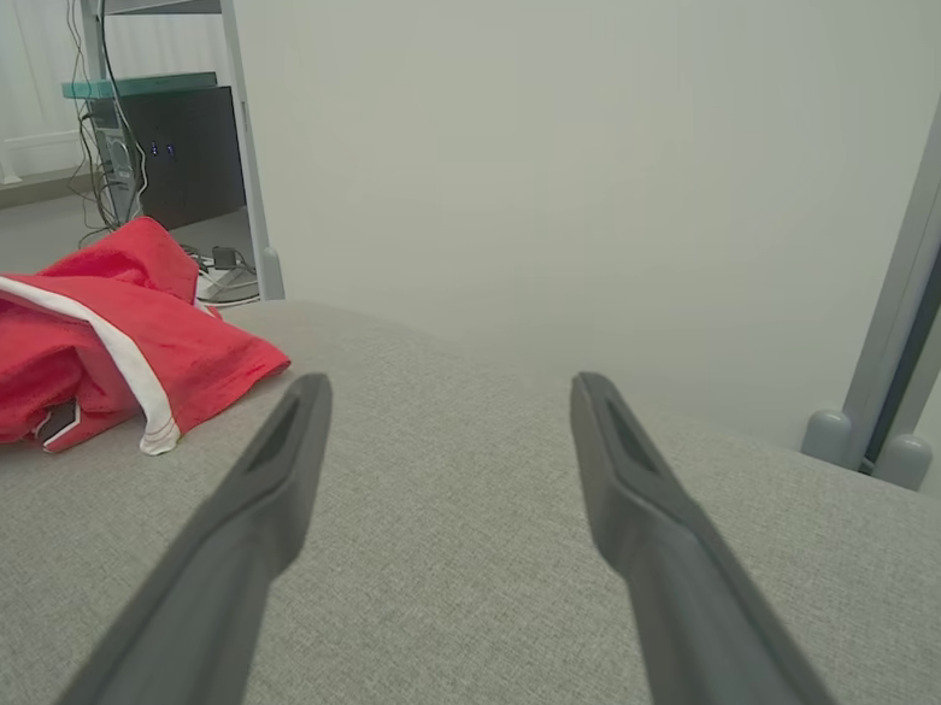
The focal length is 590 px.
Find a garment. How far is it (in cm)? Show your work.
Position in the image: (42, 362)
Edges: (4, 275), (61, 451)
Apparent size = √((61 - 4)² + (451 - 275)²) = 185 px
True size ≈ 11.2 cm
Distance = focal length · true size / apparent size = 590 · 11.2 / 185 = 35.7 cm
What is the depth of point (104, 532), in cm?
30.7
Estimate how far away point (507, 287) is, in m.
0.844
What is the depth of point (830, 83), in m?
0.533
